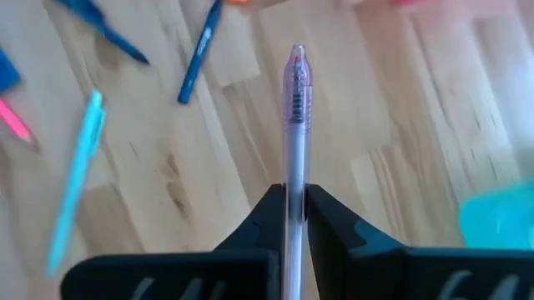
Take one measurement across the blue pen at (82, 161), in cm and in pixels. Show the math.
True span ≈ 14.6 cm
Edges: (51, 275), (101, 94)
Span in the image = √((101 - 51)² + (275 - 94)²) = 188 px
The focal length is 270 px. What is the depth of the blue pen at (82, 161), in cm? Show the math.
Distance = focal length · true span / span in the image = 270 · 14.6 / 188 = 21.0 cm
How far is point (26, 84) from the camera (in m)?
0.208
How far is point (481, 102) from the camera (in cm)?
22.7
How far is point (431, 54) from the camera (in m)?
0.225
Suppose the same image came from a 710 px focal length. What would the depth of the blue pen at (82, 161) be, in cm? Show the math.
Distance = focal length · true span / span in the image = 710 · 14.6 / 188 = 55.1 cm
